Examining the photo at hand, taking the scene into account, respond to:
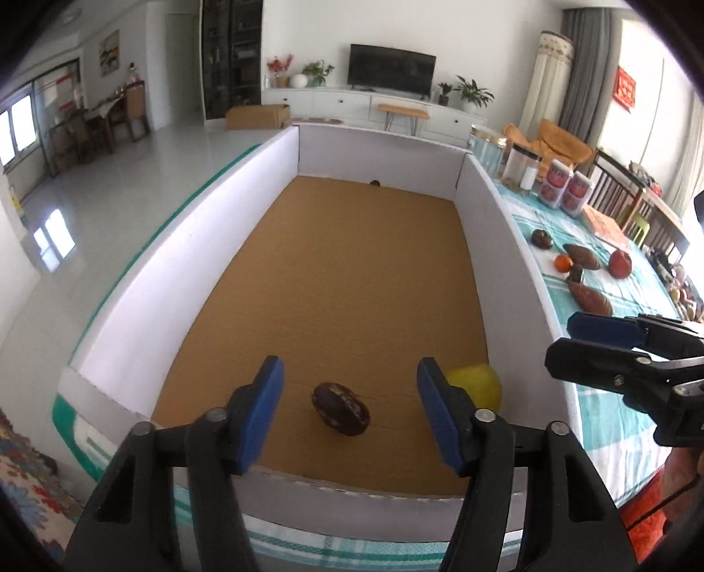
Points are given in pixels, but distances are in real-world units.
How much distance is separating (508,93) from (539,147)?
2.900 feet

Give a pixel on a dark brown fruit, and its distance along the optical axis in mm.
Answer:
(341, 409), 159 mm

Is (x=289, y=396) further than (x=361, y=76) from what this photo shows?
No

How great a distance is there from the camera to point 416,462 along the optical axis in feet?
0.554

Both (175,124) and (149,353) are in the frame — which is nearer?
(149,353)

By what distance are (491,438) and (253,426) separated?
0.071m

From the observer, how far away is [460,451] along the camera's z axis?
0.063 m

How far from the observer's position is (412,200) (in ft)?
1.368

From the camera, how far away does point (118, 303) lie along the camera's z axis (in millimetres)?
129

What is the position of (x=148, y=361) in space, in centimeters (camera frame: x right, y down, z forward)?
(-15.6, 5.5, 16.5)

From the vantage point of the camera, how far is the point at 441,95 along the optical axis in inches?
83.28

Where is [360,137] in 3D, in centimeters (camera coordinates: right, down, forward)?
(1.8, -24.7, 38.7)

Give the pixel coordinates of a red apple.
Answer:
(619, 263)

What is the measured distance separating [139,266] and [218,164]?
6.895 ft

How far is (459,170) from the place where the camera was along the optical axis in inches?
15.44

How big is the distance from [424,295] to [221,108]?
3.368 meters

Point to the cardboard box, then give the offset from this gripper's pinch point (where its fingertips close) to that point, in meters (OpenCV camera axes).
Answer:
(282, 207), offset (-0.095, -0.155, 0.237)

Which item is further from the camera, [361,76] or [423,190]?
[361,76]

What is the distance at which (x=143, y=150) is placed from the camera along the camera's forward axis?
219.3 cm

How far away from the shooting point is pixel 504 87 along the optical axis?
6.156 feet
